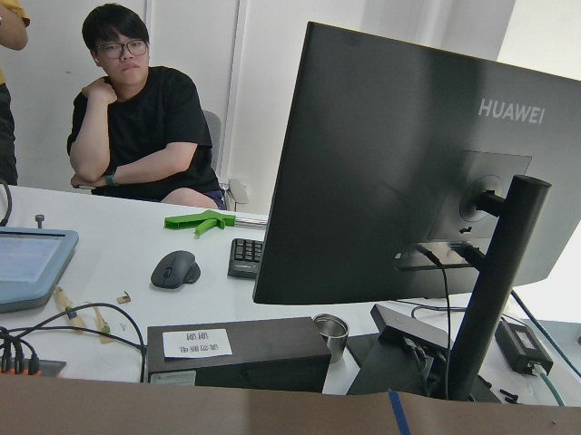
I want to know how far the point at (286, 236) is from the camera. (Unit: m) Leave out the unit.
0.466
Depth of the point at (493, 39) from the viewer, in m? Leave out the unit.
1.551
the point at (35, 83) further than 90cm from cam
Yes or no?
yes
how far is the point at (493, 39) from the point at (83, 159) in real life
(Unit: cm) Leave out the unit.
149.8
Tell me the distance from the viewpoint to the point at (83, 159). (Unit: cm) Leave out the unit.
131.9
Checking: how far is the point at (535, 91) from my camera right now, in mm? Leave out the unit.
482
